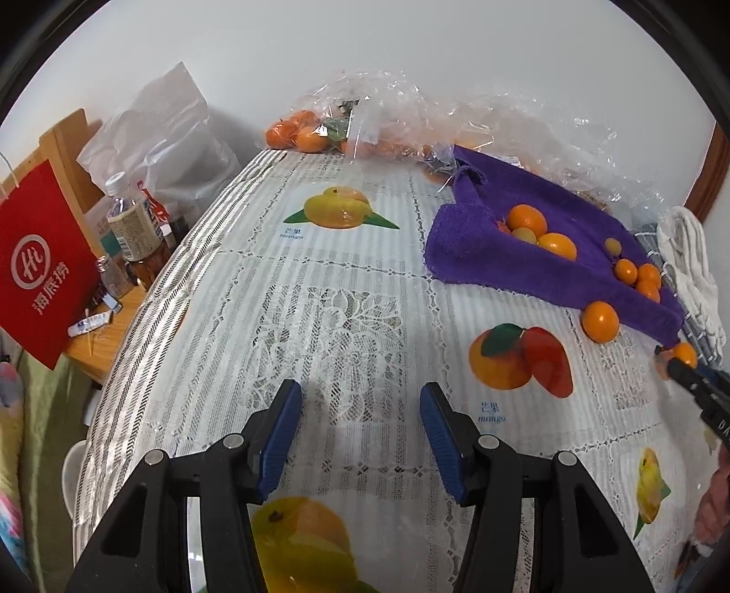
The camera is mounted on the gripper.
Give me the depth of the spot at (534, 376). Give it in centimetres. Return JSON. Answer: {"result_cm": 14.3}
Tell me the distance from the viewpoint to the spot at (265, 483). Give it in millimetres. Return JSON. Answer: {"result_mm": 65}
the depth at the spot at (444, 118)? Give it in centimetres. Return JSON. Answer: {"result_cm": 28.3}
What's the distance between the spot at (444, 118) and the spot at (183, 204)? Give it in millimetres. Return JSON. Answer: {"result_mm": 370}
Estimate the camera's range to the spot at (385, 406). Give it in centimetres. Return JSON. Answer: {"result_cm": 12.5}
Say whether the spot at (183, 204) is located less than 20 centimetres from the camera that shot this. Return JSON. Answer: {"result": false}
